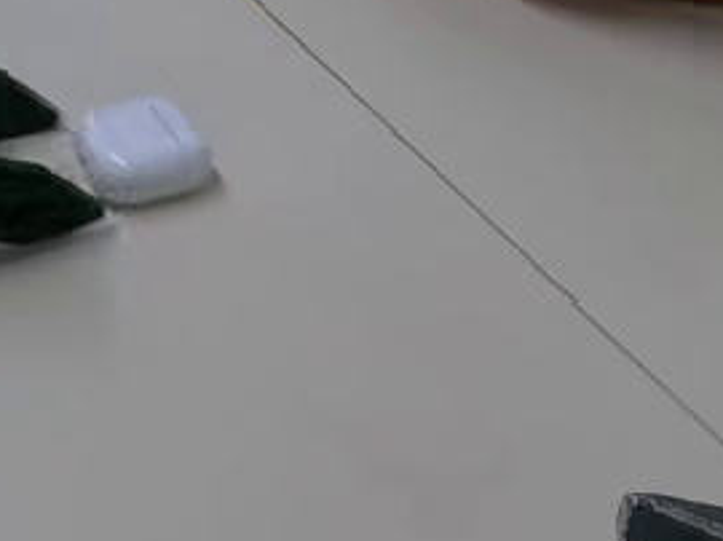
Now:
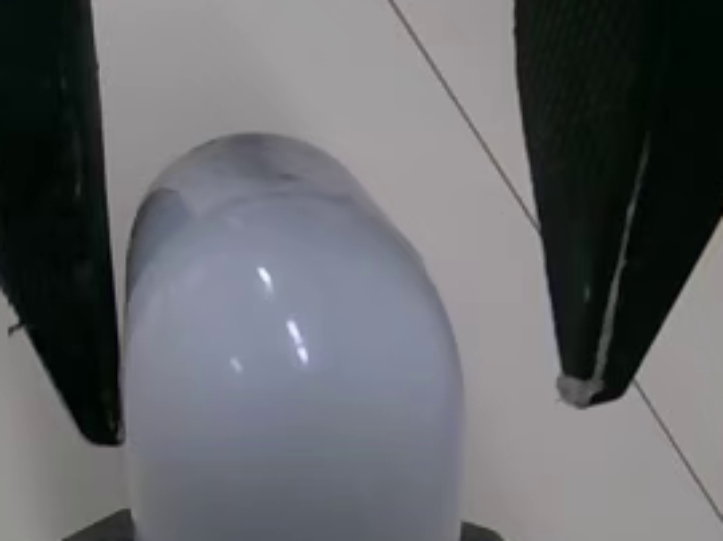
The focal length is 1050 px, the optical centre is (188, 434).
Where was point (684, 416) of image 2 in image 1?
[535, 251]
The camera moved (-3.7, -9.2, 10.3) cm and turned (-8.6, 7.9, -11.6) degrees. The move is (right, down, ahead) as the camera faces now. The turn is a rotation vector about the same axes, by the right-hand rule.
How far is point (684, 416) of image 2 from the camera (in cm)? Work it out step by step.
Match in image 1: (535, 251)
Lens distortion: small
Without the rotation = (535, 251) rotated by (8.6, -7.9, 11.6) degrees = (435, 154)
Shift in y = 154 − 416 = -262 px
Pixels from centre = 154 − 434 = -280 px
Depth = (focal length × move down − pixels from centre × move ahead) / shift = (1050 × (-9.2) − (-280) × 10.3) / (-262) = (-9660 − (-2884)) / (-262) = -6776 / (-262) = 25.9 cm
